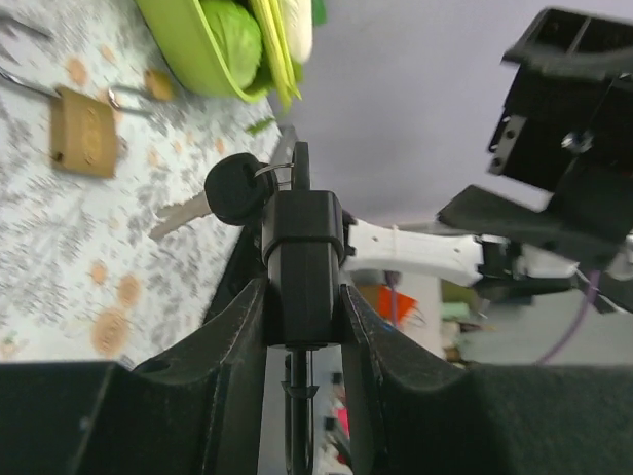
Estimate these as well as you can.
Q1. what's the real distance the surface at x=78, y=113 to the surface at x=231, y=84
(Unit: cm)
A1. ~16.4 cm

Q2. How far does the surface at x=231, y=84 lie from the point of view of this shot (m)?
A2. ~0.431 m

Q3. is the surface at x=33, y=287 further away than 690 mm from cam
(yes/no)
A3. no

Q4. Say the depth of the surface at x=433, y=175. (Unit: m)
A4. ~0.834 m

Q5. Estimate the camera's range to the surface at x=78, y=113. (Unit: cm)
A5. ~31.8 cm

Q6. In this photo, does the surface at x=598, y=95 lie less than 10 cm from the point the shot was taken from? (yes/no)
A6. no

